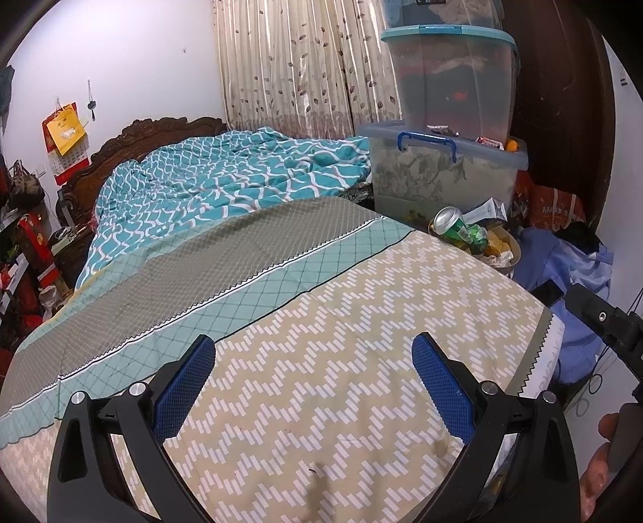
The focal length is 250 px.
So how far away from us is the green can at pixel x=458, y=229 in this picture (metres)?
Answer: Estimated at 0.352 metres.
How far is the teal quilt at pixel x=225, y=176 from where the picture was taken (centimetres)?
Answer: I'd say 99.5 centimetres.
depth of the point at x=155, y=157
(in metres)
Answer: About 1.576 metres from the camera.
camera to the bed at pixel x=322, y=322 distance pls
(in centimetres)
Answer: I'd estimate 29.2 centimetres.
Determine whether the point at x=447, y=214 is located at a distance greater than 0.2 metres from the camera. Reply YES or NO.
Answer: YES
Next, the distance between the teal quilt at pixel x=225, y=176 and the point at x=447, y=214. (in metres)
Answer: ~0.942 metres
